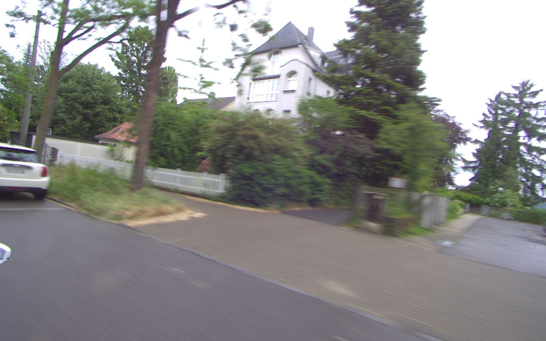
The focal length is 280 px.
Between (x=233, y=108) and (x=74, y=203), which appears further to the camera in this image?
(x=233, y=108)

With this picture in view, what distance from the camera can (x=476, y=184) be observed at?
39.6 m

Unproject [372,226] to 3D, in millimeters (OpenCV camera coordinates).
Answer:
(2951, 1391, 8408)

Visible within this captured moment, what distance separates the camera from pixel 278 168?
10368mm

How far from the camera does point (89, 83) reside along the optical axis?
33050mm

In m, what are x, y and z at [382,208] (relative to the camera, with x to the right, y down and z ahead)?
(3.21, 0.86, 8.30)

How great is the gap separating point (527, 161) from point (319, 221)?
42.5m

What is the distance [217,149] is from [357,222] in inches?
236

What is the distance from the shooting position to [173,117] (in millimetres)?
13889

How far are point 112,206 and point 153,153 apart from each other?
7.12m

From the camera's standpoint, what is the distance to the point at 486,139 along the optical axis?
131ft

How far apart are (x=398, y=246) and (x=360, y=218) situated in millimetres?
2041

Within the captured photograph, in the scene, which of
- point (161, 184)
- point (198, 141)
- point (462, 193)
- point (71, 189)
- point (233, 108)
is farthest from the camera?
point (462, 193)

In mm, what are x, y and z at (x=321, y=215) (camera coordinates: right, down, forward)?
(1733, 1300, 10216)

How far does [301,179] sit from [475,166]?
4067 centimetres

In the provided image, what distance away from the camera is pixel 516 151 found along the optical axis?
35528mm

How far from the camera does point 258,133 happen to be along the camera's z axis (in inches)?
401

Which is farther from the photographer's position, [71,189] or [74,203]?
[71,189]

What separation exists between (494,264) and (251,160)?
7.50 m

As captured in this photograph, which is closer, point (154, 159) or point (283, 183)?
point (283, 183)

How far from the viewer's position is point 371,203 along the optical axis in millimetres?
8461

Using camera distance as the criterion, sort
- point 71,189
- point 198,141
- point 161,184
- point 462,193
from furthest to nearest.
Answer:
point 462,193
point 198,141
point 161,184
point 71,189

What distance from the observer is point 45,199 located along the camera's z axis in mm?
8304
